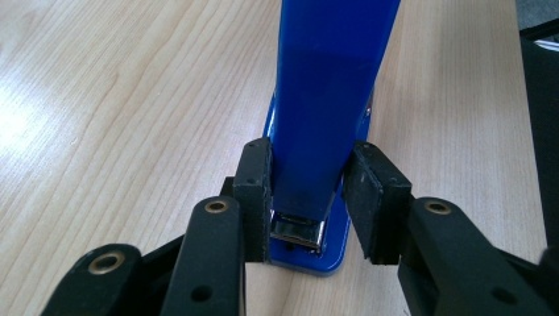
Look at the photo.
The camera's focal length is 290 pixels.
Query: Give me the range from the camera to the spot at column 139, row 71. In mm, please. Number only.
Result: 187
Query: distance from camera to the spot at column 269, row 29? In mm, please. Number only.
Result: 205
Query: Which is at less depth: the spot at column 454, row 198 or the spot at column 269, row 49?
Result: spot at column 454, row 198
